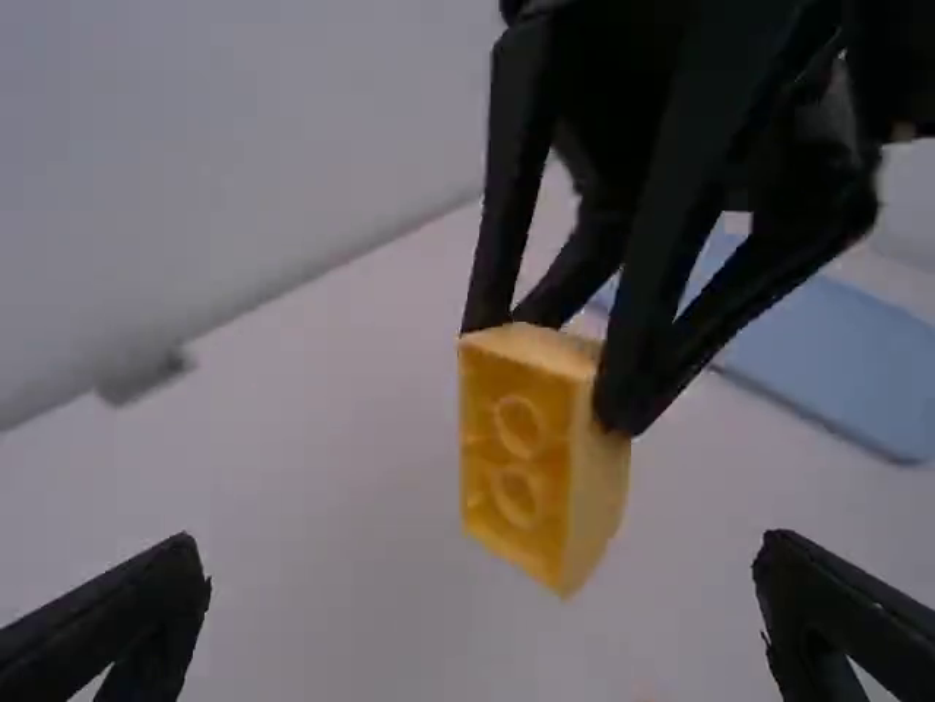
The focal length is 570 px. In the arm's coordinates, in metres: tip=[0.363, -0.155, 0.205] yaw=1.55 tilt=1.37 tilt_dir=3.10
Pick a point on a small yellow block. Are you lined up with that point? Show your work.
Small yellow block: at (517, 483)
Where the gripper would land if lowered straight down: below the image
Gap right in the image ≈ 0.007 m
Gap up in the image ≈ 0.020 m
Image right, in the arm's axes = (cos(yaw), sin(yaw)) = (cos(1.55), sin(1.55)) = (0.021, 1.000)
Image up, in the arm's axes = (-sin(yaw), cos(yaw)) = (-1.000, 0.021)
Move = gap right * image right + gap up * image up = 0.007 * (0.021, 1.000) + 0.020 * (-1.000, 0.021) = (-0.020, 0.007) m
New position = tip + move = (0.363, -0.155) + (-0.020, 0.007) = (0.343, -0.148) m
Length of the move = sqrt((-0.020)^2 + 0.007^2) = 0.021 m
Lined up (within 0.02 m)? 0.021 >= 0.02, so no
